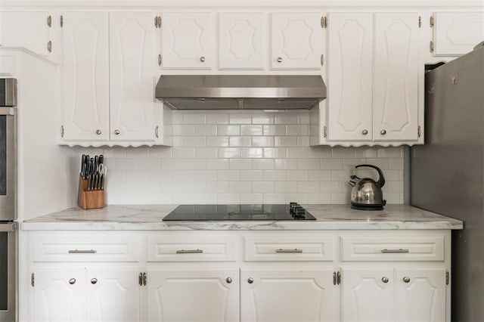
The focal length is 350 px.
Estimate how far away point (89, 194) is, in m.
2.568
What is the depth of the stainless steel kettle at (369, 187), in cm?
249.6
